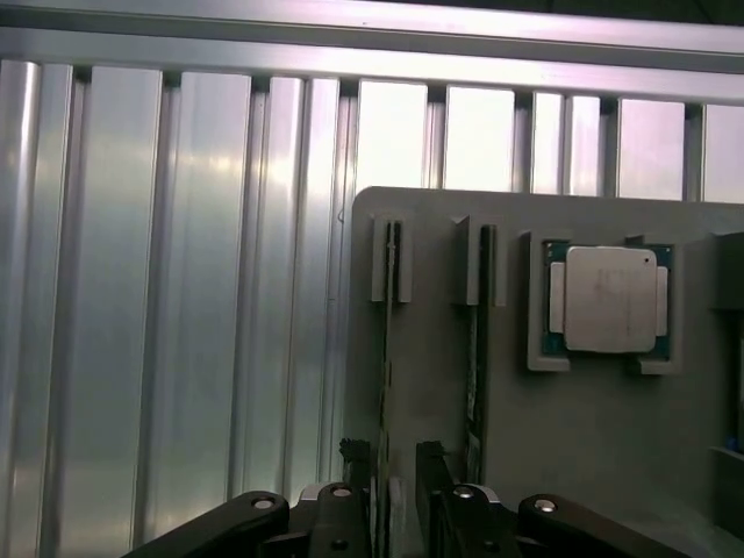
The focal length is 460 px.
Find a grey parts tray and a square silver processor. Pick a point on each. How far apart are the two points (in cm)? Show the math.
Grey parts tray: pixel (613, 427), depth: about 19.5 cm
Square silver processor: pixel (610, 279), depth: about 18.4 cm
Gap in the image plane: about 6.4 cm
Depth gap = 19.5 - 18.4 = 1.1 cm
Distance = sqrt(gap in the image plane^2 + depth gap^2) = sqrt(6.4^2 + 1.1^2) = 6.5 cm
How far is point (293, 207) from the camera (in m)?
0.204
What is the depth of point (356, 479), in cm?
11.8
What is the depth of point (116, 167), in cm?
20.1
